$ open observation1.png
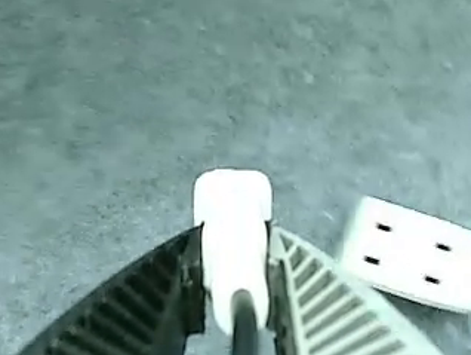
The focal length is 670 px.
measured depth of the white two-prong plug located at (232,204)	131 mm
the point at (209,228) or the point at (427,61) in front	the point at (209,228)
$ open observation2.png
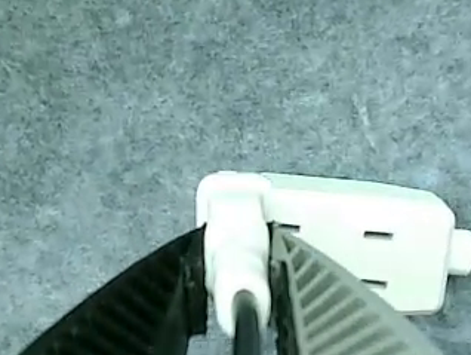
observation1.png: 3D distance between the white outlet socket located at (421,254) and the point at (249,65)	94 mm
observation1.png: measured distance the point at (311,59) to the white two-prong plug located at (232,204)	136 mm
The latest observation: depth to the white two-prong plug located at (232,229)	129 mm
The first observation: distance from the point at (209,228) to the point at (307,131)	132 mm
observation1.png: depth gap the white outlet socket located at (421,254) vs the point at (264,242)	105 mm
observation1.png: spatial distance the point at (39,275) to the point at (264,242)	161 mm
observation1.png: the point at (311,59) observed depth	253 mm
